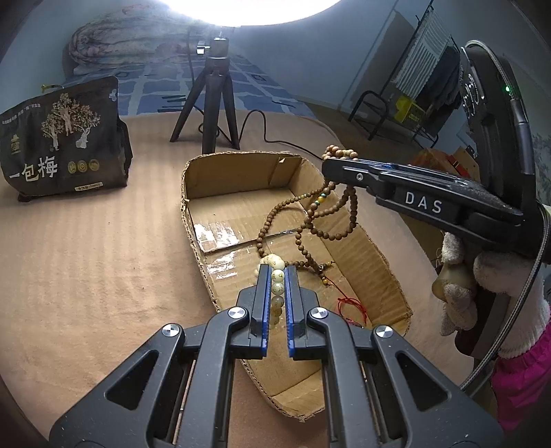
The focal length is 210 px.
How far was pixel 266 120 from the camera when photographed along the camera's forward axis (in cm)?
46.8

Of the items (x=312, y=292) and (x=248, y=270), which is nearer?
(x=312, y=292)

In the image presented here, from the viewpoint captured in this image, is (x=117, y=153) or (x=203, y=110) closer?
(x=117, y=153)

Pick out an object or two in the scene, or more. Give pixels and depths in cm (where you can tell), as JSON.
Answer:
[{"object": "open cardboard box", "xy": [220, 172], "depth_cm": 24.5}, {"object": "black snack bag", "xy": [62, 138]}, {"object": "cream bead bracelet", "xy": [277, 276]}, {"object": "red cord", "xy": [351, 305]}, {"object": "necklace", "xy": [331, 214]}, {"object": "ring light tripod", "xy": [215, 100]}]

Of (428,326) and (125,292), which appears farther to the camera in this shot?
(428,326)

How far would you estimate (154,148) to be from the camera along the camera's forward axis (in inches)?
11.63

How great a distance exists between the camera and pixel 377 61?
149.5 cm

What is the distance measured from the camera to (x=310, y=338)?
0.07 m

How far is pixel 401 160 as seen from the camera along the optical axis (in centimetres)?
164.0

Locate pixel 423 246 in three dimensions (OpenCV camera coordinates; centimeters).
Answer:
(79.8, 15.6, 94.9)

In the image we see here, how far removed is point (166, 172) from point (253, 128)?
0.22 metres

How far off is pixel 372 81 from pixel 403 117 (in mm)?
500

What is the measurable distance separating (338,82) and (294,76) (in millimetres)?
470

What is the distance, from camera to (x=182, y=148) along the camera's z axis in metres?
0.32

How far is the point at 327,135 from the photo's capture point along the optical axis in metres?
0.53

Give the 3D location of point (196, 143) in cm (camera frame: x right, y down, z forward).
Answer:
(-13.9, -12.9, 33.5)

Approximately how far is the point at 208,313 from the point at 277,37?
66.06 inches

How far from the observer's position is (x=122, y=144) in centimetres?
20.6
